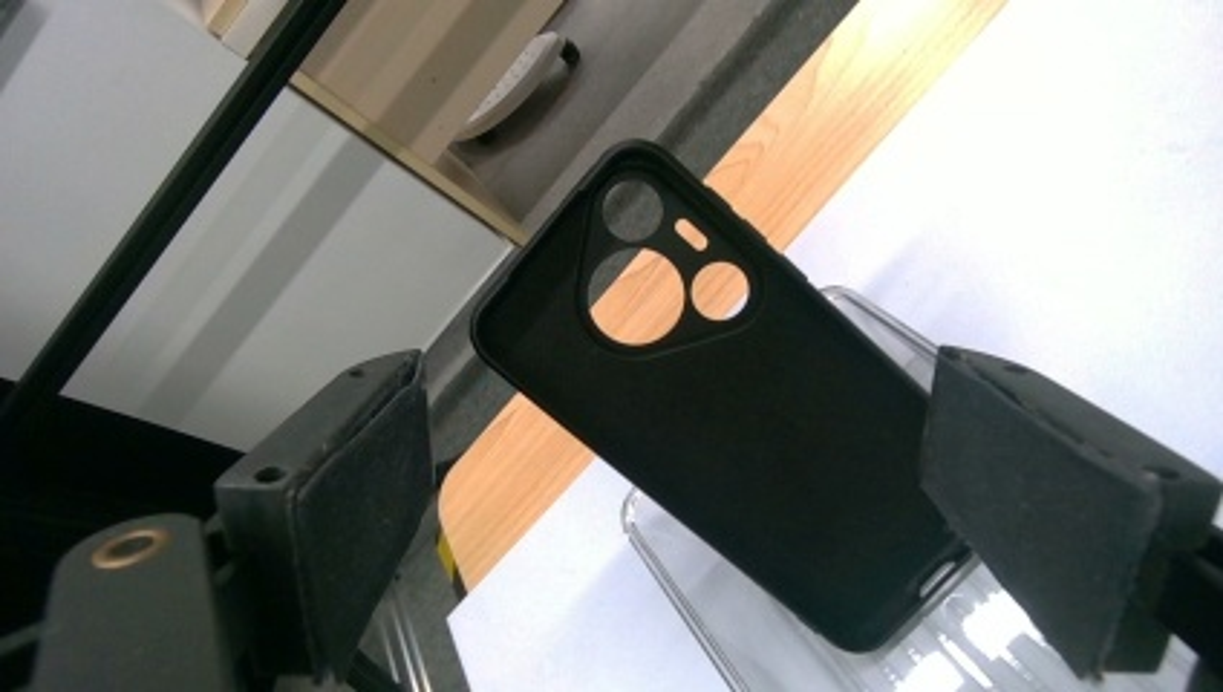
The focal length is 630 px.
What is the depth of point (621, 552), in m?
0.285
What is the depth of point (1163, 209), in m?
0.210
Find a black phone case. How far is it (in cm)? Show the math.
Position in the image: (754, 416)
Edge pixels: (542, 228), (940, 569)
Apparent span = sqrt((940 - 542)^2 + (569 - 228)^2) = 524 px
True span: about 16.6 cm
Distance = focal length * true span / apparent span = 630 * 16.6 / 524 = 20.0 cm
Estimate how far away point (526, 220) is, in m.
1.560
